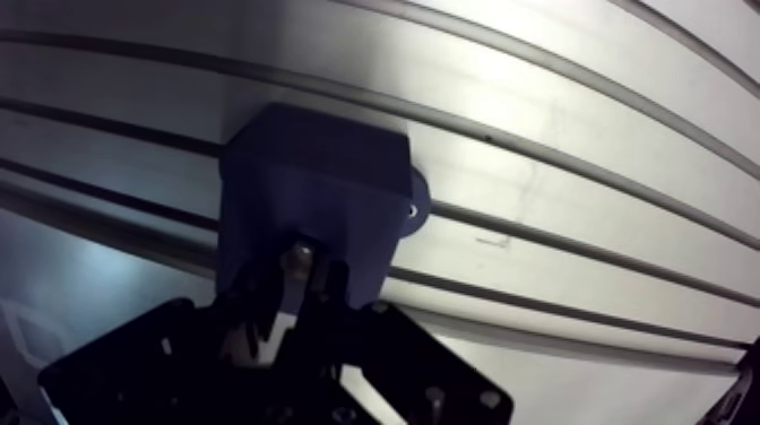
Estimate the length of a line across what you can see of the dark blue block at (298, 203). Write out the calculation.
Real span: about 7.3 cm
Edge pixels: (222, 194), (406, 216)
Span in pixels = sqrt((406 - 222)^2 + (216 - 194)^2) = 185 px
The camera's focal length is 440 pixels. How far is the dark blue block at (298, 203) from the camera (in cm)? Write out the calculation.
Depth = focal length * real span / span in pixels = 440 * 7.3 / 185 = 17.4 cm
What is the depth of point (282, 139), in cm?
17.6
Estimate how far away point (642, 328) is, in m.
0.293
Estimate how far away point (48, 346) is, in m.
0.315
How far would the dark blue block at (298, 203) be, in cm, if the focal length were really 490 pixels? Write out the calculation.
Depth = focal length * real span / span in pixels = 490 * 7.3 / 185 = 19.3 cm
